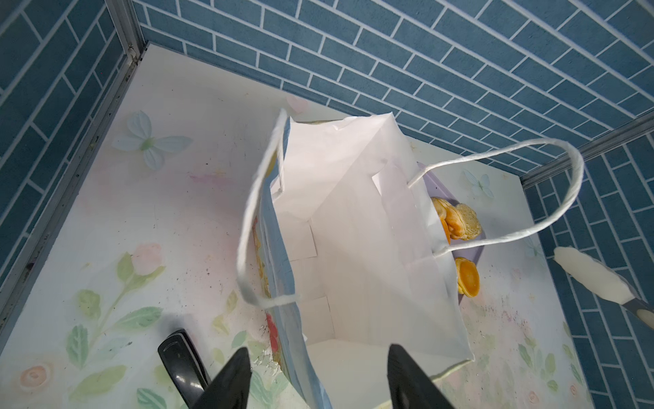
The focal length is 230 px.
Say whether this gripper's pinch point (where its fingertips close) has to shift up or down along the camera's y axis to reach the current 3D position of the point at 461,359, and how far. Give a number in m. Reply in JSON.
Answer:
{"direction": "down", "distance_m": 0.042}

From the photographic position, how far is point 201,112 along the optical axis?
1.530ft

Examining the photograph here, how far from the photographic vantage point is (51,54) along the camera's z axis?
1.080ft

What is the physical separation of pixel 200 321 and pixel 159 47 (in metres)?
0.53

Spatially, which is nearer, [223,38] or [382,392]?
[382,392]

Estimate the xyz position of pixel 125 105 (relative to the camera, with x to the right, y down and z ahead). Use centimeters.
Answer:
(-35.5, -20.4, 42.2)

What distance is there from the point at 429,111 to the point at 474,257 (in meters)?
0.37

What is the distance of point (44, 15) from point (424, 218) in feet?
1.79

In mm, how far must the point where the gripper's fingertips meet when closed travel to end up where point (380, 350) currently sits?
203

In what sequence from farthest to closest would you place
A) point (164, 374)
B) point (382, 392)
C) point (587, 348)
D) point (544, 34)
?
point (587, 348) > point (544, 34) > point (164, 374) > point (382, 392)

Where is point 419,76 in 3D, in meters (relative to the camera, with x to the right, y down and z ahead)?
(0.232, -0.315, 0.525)

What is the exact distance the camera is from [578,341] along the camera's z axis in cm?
64.4

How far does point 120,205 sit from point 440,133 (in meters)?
0.77

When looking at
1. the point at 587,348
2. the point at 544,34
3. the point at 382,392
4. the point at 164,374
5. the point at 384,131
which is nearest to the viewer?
the point at 382,392

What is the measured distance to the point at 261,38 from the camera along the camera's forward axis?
1.559 ft

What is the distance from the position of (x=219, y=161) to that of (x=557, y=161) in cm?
101.8

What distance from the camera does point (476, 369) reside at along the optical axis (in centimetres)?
48.2

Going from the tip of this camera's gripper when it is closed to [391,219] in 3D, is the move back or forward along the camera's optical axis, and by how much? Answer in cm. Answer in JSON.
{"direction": "forward", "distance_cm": 13.3}

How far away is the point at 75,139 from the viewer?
1.246 ft

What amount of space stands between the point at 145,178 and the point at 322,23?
1.389 feet

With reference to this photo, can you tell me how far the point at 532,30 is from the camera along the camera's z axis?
0.44 meters

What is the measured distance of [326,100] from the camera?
1.929 feet

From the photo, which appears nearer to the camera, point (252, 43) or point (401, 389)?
point (401, 389)

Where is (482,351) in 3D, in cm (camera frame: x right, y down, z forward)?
(36.1, 26.0, 50.2)

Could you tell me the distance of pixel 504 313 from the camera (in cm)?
56.2

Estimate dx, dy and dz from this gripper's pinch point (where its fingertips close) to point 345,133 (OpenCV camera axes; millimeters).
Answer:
(25, -128, 118)
